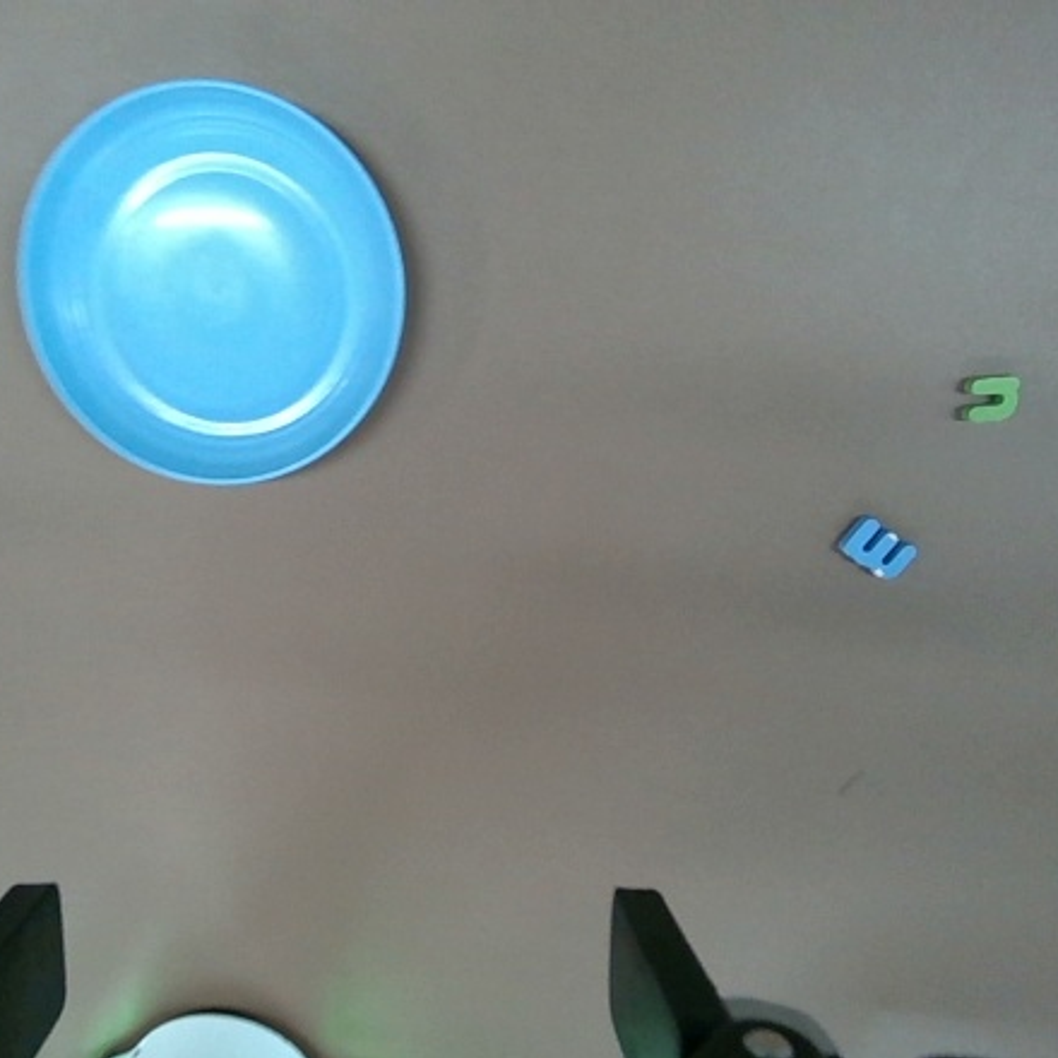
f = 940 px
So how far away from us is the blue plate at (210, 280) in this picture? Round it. 0.49 meters
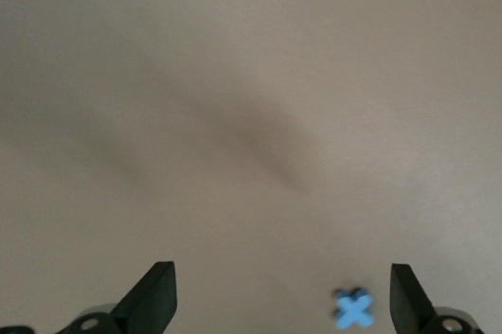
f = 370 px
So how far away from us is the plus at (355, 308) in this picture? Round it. 0.24 meters
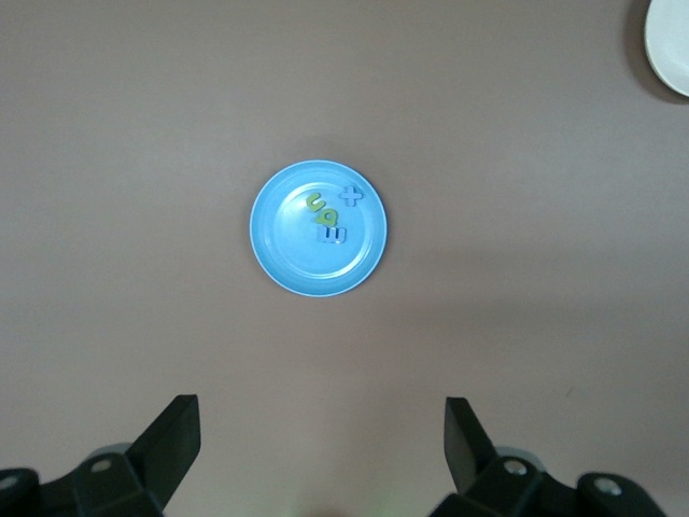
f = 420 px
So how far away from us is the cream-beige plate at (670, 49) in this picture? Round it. 0.57 meters
